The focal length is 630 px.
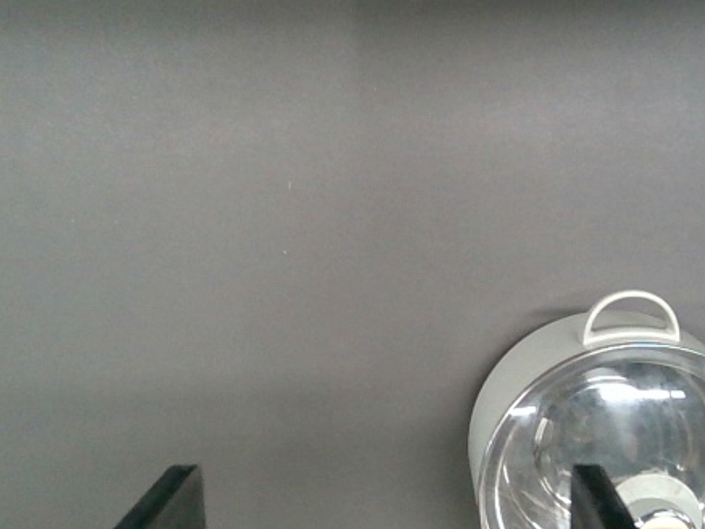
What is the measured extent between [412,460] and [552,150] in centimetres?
31.8

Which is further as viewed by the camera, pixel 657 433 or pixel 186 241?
pixel 186 241

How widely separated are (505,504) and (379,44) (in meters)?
0.406

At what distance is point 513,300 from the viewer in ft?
1.853

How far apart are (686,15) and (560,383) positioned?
0.344 metres

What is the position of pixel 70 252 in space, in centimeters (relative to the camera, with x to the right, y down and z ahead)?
(-26.8, -1.2, 62.4)

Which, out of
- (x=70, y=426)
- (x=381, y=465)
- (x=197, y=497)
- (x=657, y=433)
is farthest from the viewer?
(x=70, y=426)

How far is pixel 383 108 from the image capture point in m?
0.567

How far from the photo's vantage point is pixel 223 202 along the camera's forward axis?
59.7 centimetres

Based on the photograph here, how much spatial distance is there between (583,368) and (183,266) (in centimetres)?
37.4

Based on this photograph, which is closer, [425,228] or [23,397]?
[425,228]

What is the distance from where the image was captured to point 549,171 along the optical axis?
1.804 ft

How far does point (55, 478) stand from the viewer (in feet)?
2.125

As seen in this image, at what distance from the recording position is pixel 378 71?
564 millimetres

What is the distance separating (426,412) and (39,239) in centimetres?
40.5

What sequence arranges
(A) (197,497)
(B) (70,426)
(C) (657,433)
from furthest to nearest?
1. (B) (70,426)
2. (C) (657,433)
3. (A) (197,497)

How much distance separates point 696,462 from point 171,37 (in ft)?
1.973

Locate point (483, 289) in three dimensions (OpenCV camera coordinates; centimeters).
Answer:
(12.1, 2.3, 56.8)

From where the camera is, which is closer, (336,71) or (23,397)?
(336,71)

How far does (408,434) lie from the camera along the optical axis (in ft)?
1.940

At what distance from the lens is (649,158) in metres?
0.535

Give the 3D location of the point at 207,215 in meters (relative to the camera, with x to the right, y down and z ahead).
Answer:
(-0.134, -0.046, 0.600)

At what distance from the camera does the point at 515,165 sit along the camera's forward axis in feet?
1.817
